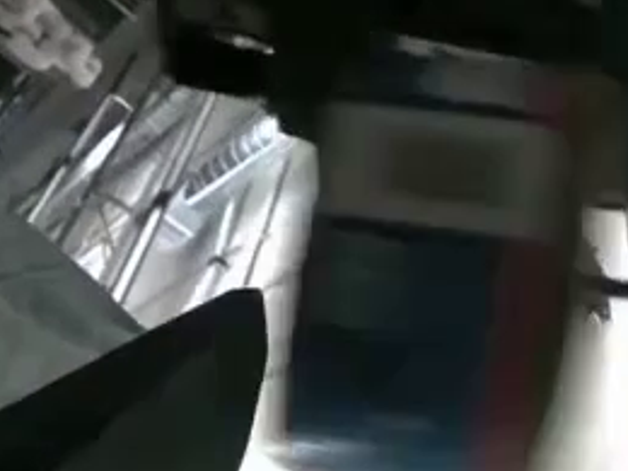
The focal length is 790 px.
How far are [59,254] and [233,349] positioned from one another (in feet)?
4.679

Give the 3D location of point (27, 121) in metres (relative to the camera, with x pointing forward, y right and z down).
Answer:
(5.271, -1.776, -0.731)

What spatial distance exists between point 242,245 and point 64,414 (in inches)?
189.98

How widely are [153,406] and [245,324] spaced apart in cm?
2.5

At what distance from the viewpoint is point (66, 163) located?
5.539 m

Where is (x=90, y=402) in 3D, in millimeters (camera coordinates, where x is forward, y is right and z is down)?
(74, -19, 14)

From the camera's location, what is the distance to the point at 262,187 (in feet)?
16.382

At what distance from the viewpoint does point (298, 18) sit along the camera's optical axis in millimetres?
192

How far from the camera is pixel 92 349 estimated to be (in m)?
1.413

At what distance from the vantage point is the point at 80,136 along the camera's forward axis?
5.500 m

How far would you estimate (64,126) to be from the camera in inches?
213.08

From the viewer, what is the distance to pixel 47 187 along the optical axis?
5.552m

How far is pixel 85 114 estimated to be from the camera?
5.399 meters
